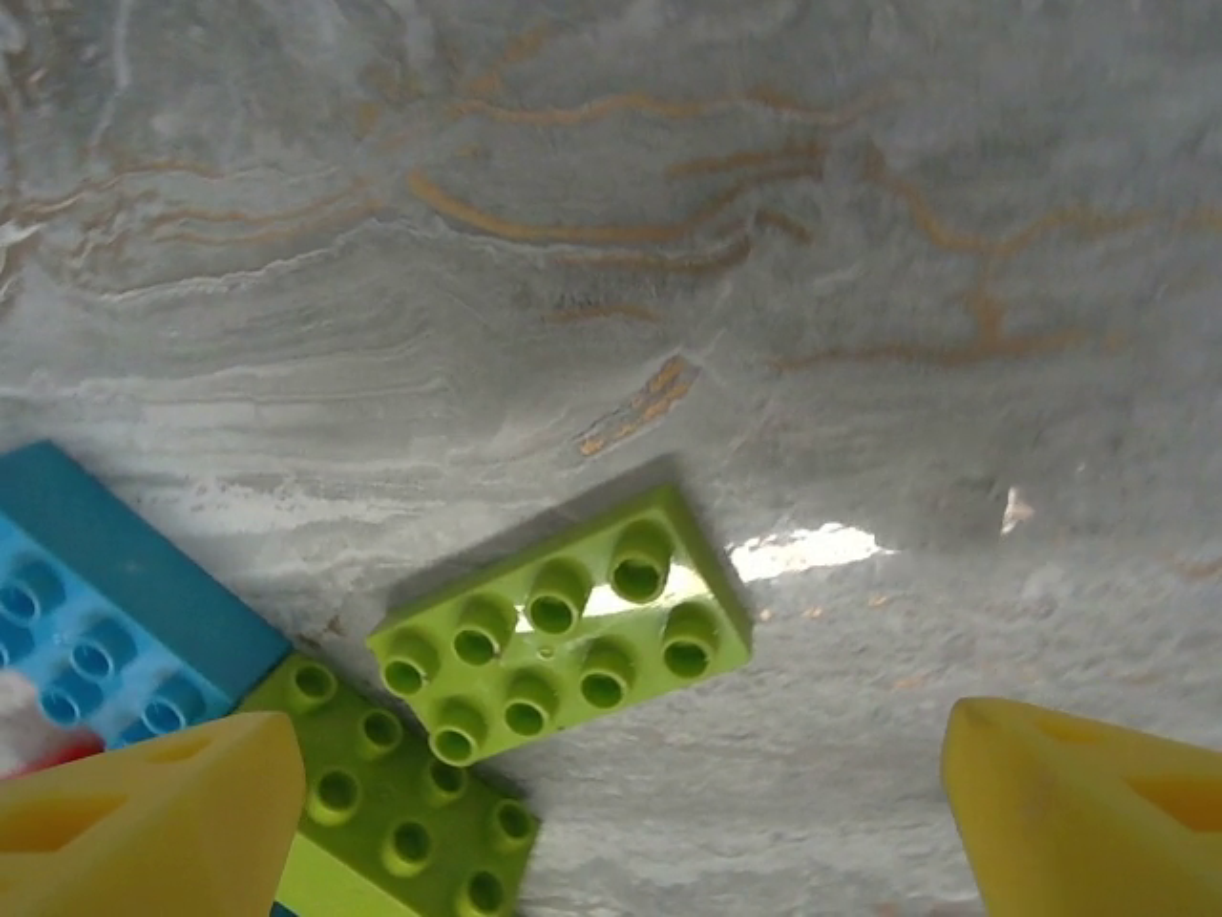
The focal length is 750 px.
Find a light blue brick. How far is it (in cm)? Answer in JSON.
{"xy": [138, 648], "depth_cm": 13.4}
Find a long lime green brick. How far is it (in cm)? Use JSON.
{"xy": [617, 612], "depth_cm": 12.3}
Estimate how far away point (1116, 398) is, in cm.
10.6
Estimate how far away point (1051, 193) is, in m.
0.10
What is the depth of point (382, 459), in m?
0.13
